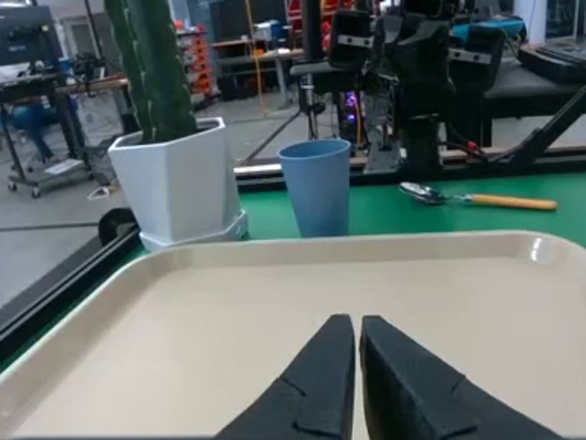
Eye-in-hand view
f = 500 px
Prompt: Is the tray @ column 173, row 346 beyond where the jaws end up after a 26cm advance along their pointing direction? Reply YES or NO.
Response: YES

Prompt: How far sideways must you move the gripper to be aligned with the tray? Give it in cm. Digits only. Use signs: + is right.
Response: -15.0

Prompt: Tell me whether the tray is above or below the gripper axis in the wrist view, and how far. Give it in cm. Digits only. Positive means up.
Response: -20.5

